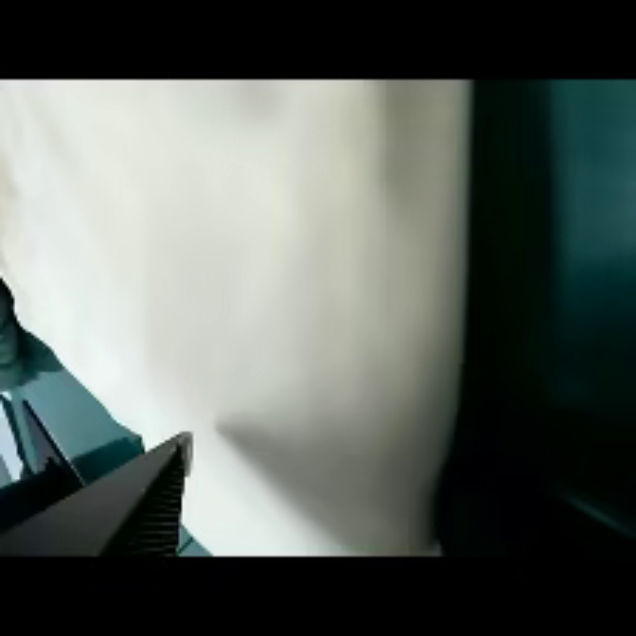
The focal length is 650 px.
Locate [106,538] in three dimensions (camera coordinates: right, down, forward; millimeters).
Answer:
(-30, 33, 116)

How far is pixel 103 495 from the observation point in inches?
5.02

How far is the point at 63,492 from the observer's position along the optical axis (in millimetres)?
648

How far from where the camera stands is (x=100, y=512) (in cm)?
12.1

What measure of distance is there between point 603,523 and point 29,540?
0.320 feet

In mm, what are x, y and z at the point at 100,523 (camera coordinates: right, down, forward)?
(-31, 31, 117)

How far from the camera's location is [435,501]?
0.486 ft

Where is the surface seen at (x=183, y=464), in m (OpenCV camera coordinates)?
(-0.023, 0.028, 0.162)

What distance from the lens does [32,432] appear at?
69.9cm

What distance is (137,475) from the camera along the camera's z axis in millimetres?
138

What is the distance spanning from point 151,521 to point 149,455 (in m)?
0.016

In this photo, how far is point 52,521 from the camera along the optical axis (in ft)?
0.386

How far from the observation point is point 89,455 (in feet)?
1.757

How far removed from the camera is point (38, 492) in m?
0.633
